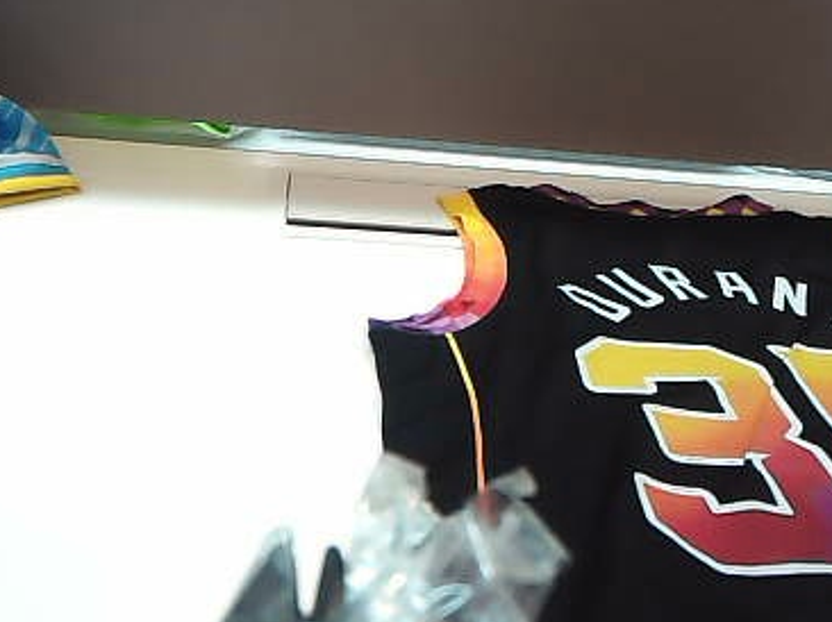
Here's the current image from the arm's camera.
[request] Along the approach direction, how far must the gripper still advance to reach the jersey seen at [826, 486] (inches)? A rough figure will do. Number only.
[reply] 10
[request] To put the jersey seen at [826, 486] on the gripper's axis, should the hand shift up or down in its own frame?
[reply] down
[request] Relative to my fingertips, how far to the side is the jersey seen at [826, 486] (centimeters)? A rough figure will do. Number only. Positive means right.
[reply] +19
